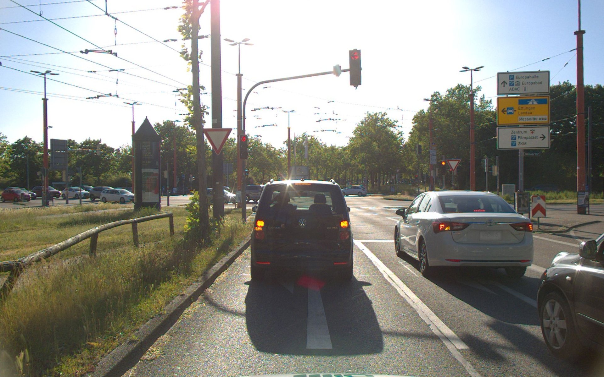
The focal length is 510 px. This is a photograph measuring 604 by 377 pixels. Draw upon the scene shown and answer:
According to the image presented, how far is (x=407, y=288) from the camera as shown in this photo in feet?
25.3

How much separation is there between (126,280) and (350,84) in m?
11.4

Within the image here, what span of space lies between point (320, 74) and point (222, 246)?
801cm

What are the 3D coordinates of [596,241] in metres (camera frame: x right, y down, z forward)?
(2.37, 0.43, 4.15)

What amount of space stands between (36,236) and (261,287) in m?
9.33

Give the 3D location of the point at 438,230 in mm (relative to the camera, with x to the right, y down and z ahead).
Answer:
(2182, 711, 8429)

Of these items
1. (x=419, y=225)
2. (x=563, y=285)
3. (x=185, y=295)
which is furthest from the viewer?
(x=419, y=225)

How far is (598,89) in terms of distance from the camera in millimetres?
64616

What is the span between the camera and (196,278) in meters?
7.71

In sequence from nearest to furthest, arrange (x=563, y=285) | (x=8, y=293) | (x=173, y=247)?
(x=8, y=293) → (x=563, y=285) → (x=173, y=247)

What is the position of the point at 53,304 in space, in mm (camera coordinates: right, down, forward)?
(-2494, 1117, 5006)

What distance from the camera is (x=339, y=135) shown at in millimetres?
40809

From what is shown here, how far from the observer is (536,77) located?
2220 cm

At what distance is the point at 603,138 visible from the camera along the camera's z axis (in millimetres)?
61023

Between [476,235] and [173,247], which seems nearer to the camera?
[476,235]

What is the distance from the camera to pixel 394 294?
295 inches

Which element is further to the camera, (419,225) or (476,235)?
(419,225)

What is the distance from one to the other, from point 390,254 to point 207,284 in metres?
5.51

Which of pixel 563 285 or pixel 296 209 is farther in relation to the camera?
pixel 296 209

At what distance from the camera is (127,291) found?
21.1ft

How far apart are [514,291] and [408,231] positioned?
3034 mm

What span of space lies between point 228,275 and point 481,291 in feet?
13.6

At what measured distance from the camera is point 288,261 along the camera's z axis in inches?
313
